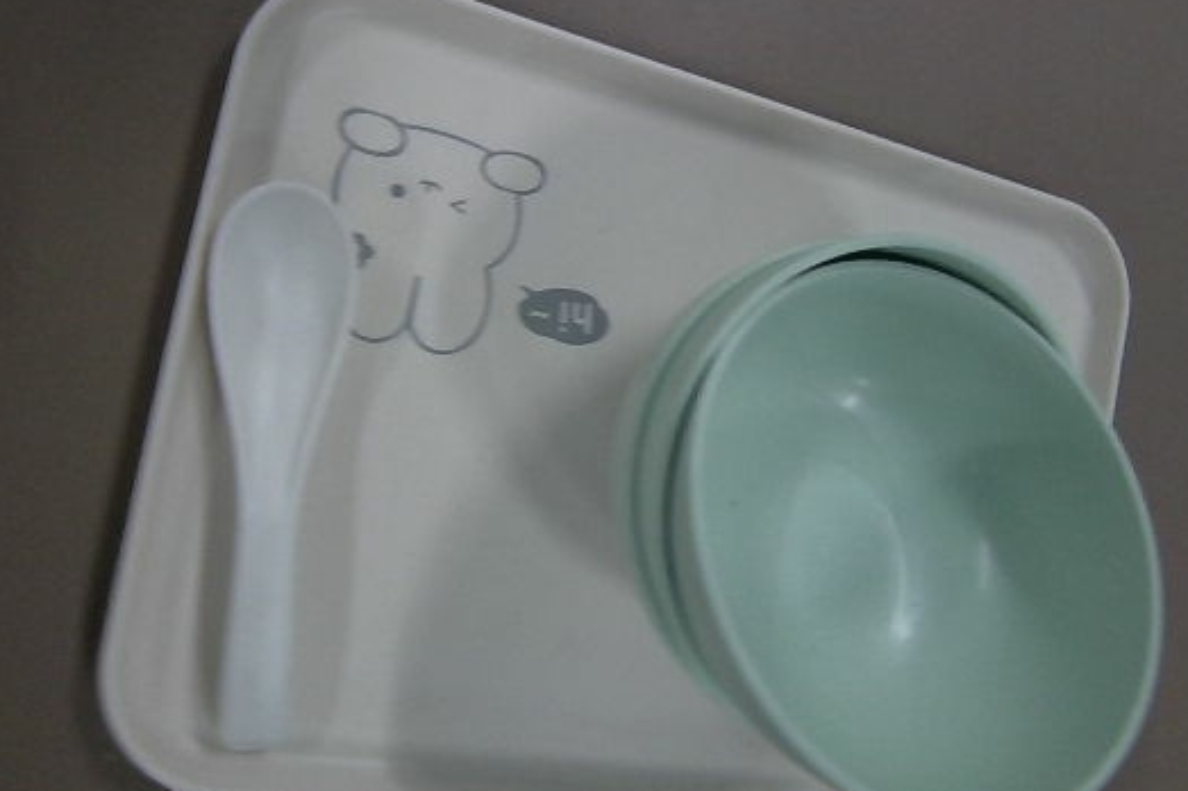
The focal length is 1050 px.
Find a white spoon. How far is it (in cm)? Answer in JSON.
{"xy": [282, 267], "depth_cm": 27.4}
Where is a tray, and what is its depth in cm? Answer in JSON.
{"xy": [546, 187], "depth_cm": 31.7}
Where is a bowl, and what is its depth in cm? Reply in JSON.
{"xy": [914, 562], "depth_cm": 32.4}
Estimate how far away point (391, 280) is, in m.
0.300
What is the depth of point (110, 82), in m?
0.275
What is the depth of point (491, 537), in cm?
30.9
